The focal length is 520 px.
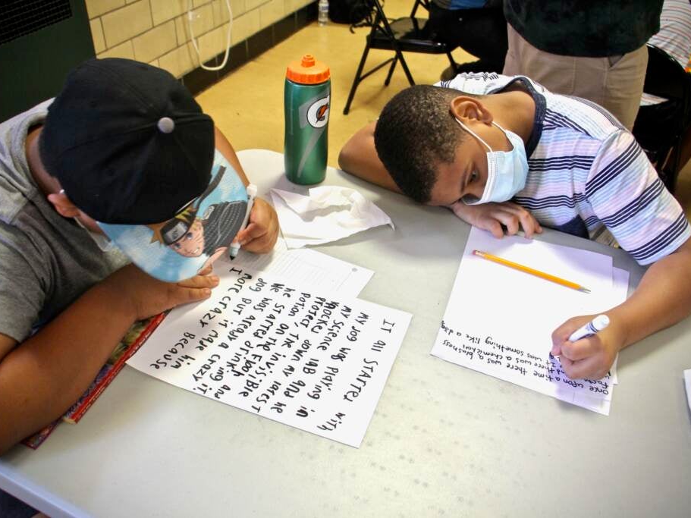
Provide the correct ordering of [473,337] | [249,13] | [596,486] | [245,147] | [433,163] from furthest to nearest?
[249,13] → [245,147] → [433,163] → [473,337] → [596,486]

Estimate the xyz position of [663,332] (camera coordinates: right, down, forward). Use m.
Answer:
(0.49, 0.11, 0.81)

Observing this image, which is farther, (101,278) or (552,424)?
(101,278)

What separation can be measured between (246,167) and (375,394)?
0.61 meters

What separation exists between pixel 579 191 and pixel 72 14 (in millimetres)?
1822

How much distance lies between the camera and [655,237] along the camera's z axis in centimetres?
87

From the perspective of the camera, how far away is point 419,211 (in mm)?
1014

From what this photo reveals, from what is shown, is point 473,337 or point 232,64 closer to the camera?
point 473,337

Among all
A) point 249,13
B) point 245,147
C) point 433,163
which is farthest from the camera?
point 249,13

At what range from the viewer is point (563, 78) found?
133cm

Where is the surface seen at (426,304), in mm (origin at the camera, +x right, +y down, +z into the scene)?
(126, 71, 815)

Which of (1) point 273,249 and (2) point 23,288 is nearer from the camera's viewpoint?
(2) point 23,288

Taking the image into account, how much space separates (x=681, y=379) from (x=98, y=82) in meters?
0.83

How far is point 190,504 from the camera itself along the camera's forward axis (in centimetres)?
55

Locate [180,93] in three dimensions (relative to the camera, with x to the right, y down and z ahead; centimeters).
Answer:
(-18, -18, 58)

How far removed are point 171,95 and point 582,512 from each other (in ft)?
2.12

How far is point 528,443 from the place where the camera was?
0.64 metres

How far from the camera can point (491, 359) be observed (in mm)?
740

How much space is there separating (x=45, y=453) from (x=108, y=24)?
1992 millimetres

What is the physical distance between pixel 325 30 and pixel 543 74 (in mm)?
2579

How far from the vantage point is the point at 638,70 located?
4.24 ft

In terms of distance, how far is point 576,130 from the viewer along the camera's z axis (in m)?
0.93

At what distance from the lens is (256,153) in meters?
1.14
